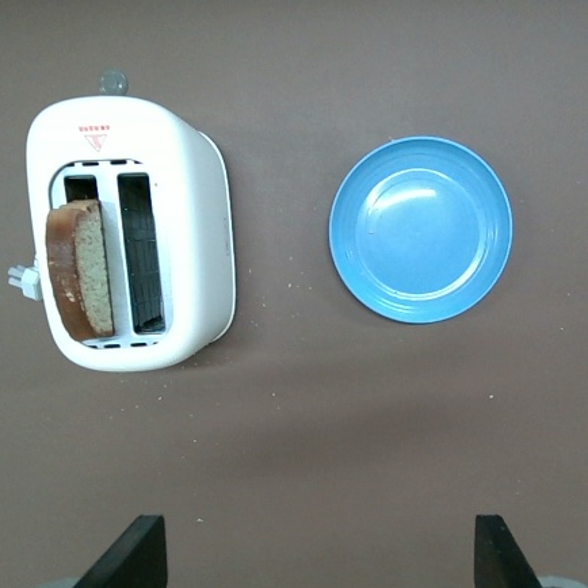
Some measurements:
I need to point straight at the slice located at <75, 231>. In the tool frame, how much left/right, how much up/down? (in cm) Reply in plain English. To line the gripper up with the slice located at <75, 231> in its own frame, it should move 18.8 cm left and 11.3 cm up.
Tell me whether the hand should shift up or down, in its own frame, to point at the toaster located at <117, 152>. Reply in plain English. In the gripper's own frame, the vertical direction toward the toaster located at <117, 152> is up.
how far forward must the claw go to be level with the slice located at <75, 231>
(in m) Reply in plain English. The slice located at <75, 231> lies ahead of the gripper tips, along the gripper axis, by 0.215 m.
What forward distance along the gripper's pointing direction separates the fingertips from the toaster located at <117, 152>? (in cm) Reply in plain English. Projected onto the approach axis, the distance from the fingertips to the toaster located at <117, 152> comes to 26.0 cm.
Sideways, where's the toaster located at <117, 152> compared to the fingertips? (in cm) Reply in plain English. Centering the tool tip on the toaster located at <117, 152> calls for a sideways translation of 17.7 cm left.
